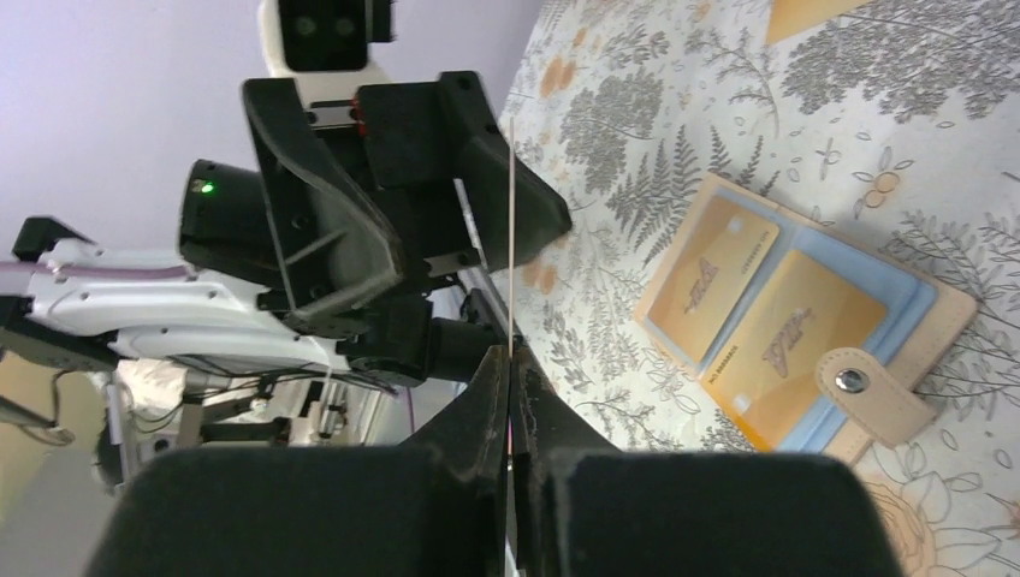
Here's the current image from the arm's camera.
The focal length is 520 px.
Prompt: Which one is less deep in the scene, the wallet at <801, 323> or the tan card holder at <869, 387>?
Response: The tan card holder is nearer the lens.

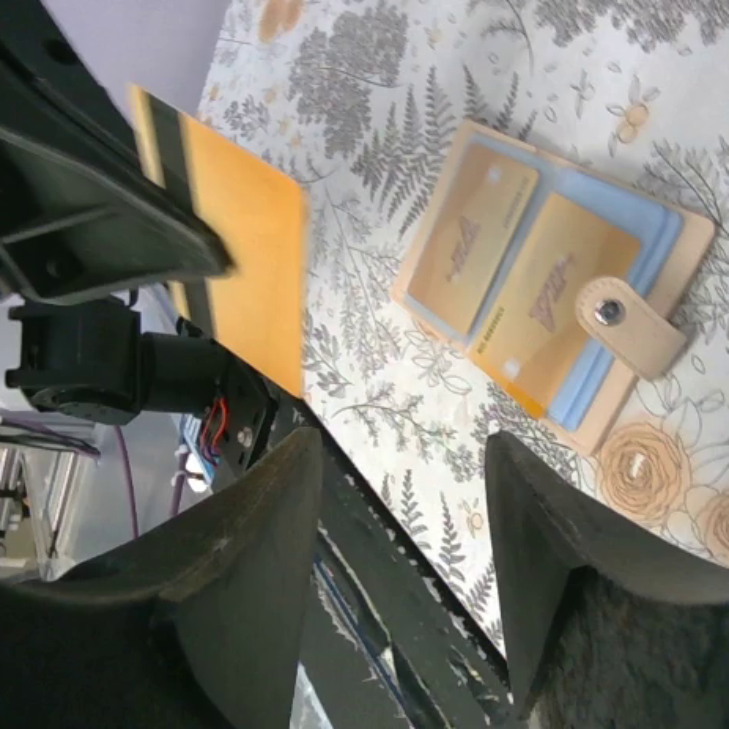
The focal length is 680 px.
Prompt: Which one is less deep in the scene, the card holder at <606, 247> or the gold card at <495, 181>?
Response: The card holder is nearer the lens.

